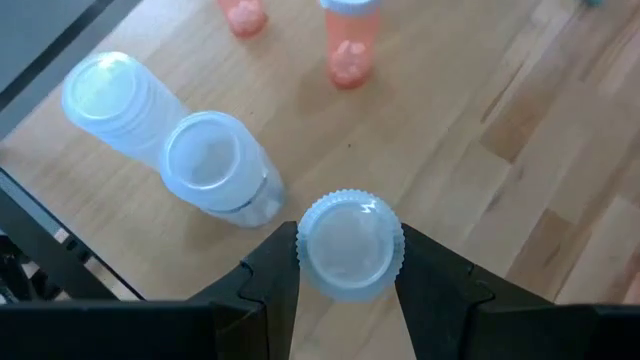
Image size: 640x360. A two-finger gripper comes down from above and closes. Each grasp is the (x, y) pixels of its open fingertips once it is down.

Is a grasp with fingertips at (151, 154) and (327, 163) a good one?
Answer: Yes

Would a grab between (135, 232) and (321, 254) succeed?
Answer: No

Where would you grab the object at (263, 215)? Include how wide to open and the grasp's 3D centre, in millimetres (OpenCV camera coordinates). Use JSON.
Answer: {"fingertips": [[191, 234], [276, 126]], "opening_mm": 55, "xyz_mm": [-35, -1, 132]}

